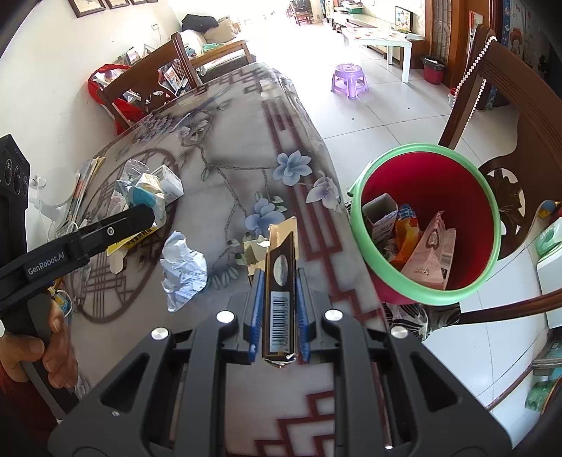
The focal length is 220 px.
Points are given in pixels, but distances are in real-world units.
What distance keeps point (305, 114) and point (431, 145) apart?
0.768 ft

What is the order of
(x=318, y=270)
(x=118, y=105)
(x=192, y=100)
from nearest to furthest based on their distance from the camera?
(x=318, y=270)
(x=192, y=100)
(x=118, y=105)

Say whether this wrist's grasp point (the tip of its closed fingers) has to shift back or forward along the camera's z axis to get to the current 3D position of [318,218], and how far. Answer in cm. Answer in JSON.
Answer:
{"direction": "forward", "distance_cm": 12.2}

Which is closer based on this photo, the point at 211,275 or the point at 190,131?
the point at 211,275

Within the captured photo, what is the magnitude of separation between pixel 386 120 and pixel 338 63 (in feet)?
3.836

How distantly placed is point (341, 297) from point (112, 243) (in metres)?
0.207

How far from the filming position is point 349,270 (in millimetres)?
215

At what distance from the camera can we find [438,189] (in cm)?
31.0

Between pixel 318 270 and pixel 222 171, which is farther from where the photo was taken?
pixel 222 171

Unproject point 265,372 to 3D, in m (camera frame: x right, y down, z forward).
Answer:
(-0.015, 0.161, 0.187)

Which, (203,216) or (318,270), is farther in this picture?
(203,216)

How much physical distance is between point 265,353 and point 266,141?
1.050 ft

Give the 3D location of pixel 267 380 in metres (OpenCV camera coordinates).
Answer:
(-0.013, 0.169, 0.182)

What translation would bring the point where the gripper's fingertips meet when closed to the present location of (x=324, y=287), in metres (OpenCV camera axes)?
(0.046, 0.033, 0.085)

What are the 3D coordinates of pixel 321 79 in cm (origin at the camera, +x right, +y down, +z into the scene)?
(40.1, -133.9, 171.6)

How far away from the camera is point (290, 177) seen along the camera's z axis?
0.293m

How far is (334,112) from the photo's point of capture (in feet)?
4.689

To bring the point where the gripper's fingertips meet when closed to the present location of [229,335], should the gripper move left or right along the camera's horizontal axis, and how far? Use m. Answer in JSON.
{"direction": "left", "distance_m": 0.019}

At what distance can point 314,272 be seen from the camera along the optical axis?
0.225 m

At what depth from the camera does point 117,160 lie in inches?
19.91

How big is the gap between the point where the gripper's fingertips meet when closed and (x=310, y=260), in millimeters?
108

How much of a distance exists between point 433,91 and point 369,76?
25.55 inches

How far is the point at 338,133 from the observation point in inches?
51.90

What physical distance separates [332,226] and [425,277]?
17.6 centimetres

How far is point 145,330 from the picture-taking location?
0.241 m

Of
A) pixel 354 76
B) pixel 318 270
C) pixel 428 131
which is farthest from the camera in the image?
pixel 354 76

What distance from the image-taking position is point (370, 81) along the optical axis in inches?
61.49
